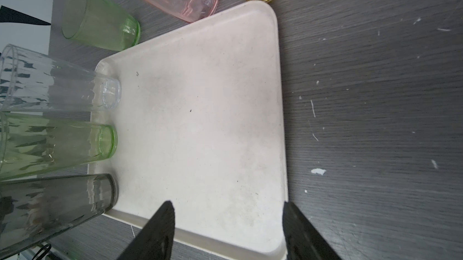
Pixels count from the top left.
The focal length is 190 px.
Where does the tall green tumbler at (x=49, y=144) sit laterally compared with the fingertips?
24.6 cm left
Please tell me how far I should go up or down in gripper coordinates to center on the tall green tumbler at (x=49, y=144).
6.8 cm down
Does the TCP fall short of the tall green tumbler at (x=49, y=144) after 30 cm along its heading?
no
